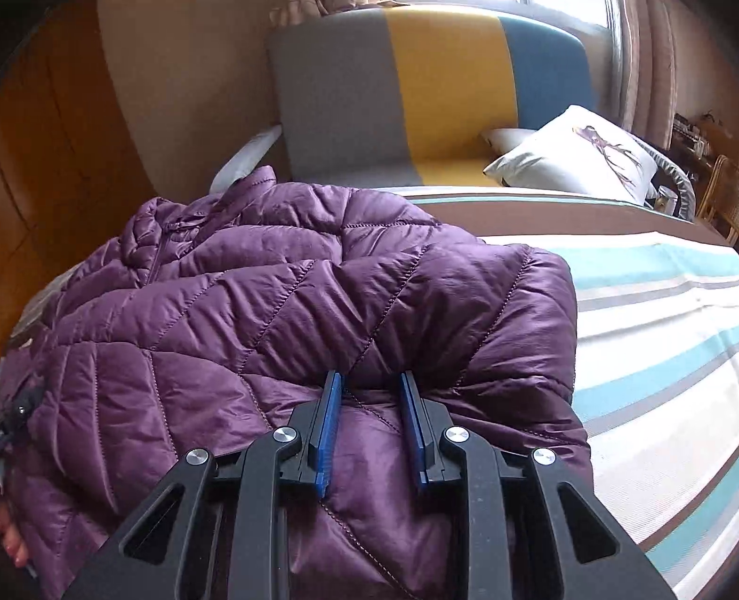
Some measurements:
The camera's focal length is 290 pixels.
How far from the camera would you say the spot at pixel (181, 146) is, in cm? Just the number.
107.2
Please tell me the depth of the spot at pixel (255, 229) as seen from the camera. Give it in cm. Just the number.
18.6
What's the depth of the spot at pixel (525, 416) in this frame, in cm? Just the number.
8.7
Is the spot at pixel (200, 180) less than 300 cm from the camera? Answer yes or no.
Yes.
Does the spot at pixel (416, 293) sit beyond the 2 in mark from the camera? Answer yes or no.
Yes.
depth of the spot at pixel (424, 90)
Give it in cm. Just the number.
69.1
